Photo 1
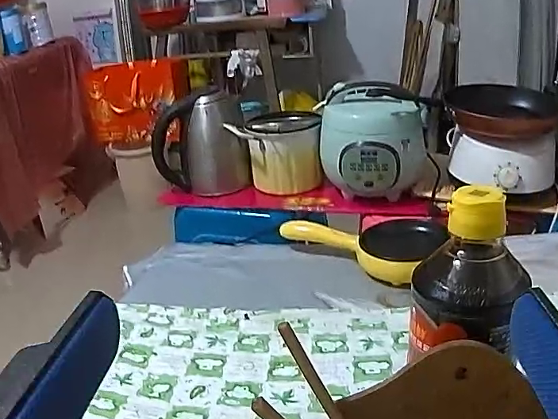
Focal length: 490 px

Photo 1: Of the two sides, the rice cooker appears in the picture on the right.
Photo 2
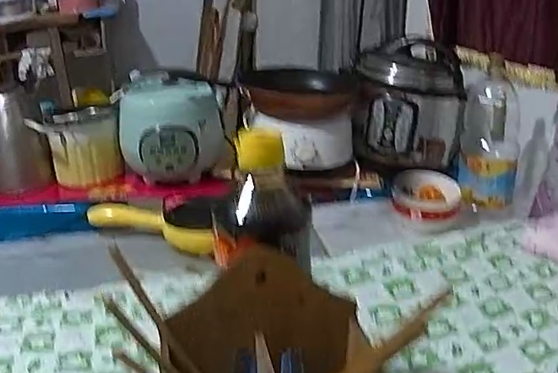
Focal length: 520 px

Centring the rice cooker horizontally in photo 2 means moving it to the right.
